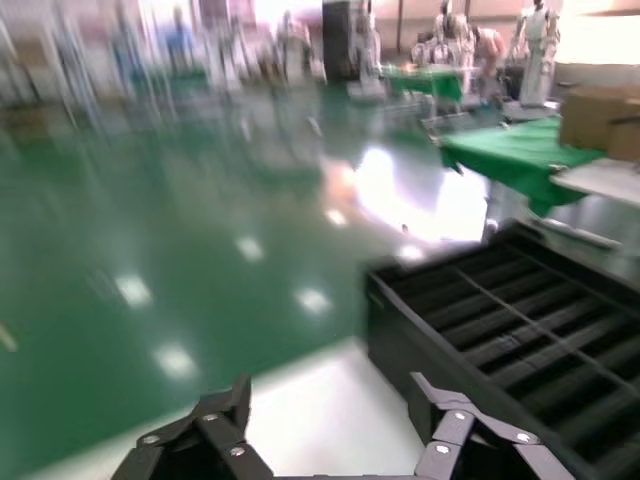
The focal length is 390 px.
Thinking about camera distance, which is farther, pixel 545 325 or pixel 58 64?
pixel 58 64

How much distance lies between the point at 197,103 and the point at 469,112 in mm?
4203

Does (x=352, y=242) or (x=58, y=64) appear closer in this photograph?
(x=352, y=242)

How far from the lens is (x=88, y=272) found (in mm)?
2321

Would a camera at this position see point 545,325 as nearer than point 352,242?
Yes

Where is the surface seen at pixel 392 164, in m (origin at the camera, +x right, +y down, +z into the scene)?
(0.759, -0.744, 3.971)

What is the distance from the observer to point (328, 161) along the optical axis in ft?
13.338

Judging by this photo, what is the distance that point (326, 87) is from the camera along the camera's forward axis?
772.9 cm

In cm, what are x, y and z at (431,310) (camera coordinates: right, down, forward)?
(16.4, 10.4, 56.3)

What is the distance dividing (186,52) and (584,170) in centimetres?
606.6

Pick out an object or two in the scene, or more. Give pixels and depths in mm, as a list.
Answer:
- container (500, 320): 529 mm

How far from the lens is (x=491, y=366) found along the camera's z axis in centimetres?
47.0

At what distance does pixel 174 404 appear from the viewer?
4.935 feet

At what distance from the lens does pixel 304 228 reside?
2778 mm

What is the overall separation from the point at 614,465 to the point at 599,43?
22.170 ft

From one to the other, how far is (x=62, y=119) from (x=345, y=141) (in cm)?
405.4

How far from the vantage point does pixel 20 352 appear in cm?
175.4

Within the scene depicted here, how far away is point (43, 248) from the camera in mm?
2572
